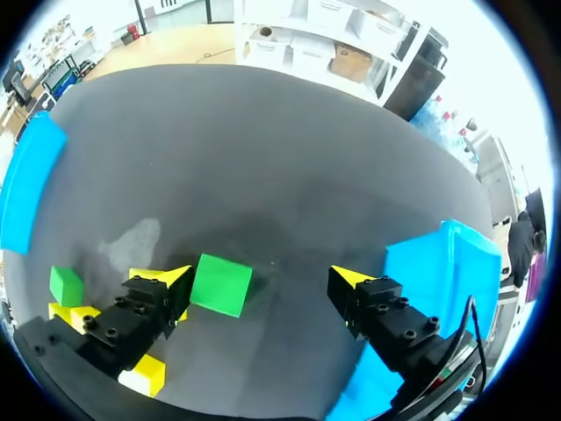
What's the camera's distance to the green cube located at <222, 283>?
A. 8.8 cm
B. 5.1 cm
A
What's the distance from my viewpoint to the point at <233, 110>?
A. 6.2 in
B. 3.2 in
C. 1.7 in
A
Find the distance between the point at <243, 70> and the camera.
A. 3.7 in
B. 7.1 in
B
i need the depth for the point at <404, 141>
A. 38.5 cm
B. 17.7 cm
B
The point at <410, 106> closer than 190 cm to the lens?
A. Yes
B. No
A
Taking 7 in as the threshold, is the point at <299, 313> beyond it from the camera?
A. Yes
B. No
B
